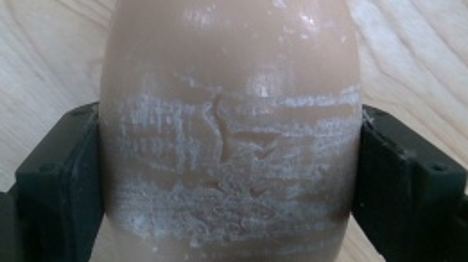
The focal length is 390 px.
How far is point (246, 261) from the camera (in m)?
0.072
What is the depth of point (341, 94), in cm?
6.9
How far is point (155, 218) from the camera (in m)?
0.071
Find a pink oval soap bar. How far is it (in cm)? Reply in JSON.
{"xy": [230, 97], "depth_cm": 6.4}
